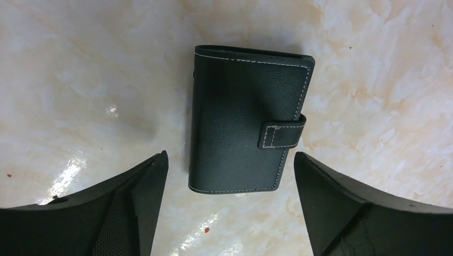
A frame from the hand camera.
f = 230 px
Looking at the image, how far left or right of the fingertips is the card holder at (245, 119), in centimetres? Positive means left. -1.0
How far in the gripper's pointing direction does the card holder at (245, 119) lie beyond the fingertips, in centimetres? 1.8
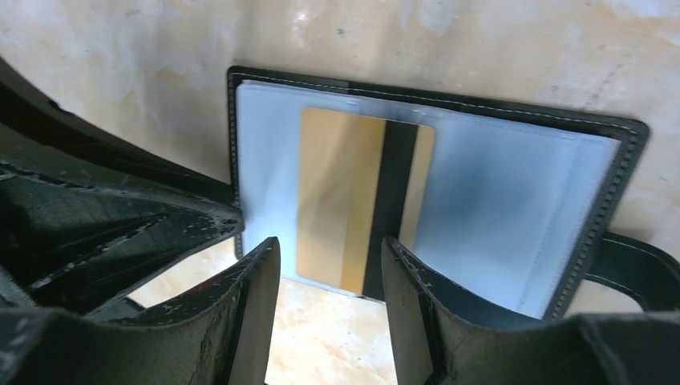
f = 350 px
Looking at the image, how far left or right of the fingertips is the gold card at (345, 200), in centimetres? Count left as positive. -0.6
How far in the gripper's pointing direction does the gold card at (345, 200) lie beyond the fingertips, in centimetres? 1.5
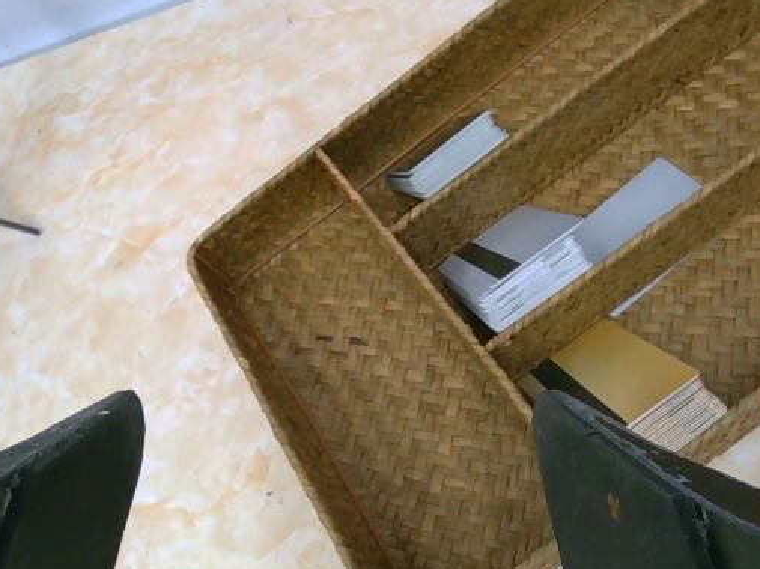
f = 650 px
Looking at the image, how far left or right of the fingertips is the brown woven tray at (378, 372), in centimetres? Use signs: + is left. -1.7
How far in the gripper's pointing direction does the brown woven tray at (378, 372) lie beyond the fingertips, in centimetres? 13.7
